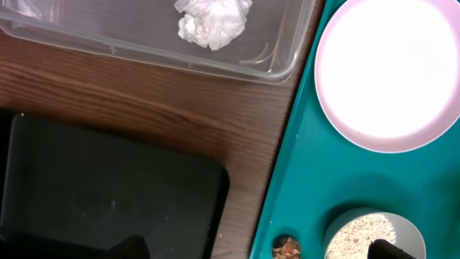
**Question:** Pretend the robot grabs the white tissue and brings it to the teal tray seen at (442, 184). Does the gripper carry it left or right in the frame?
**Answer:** right

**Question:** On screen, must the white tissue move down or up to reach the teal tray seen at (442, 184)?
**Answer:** down

